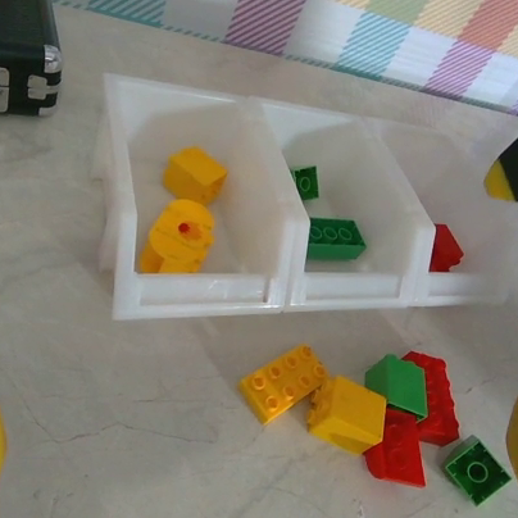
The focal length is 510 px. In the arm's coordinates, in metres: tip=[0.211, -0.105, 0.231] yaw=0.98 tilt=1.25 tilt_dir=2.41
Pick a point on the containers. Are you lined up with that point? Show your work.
Containers: pixel (200, 295)
Spot straight below the gripper: below the picture
Error right in the picture ~ 0.037 m
Error up in the picture ~ 0.163 m
Picture right, in the arm's axes = (cos(yaw), sin(yaw)) = (cos(0.98), sin(0.98)) = (0.557, 0.830)
Picture up, in the arm's axes = (-sin(yaw), cos(yaw)) = (-0.830, 0.557)
Move = error right * picture right + error up * picture up = 0.037 * (0.557, 0.830) + 0.163 * (-0.830, 0.557) = (-0.115, 0.122) m
Goal = tip + move = (0.211, -0.105) + (-0.115, 0.122) = (0.096, 0.017) m
Distance to move = sqrt((-0.115)**2 + 0.122**2) = 0.168 m
Lined up (within 0.02 m)? 0.168 >= 0.02, so no
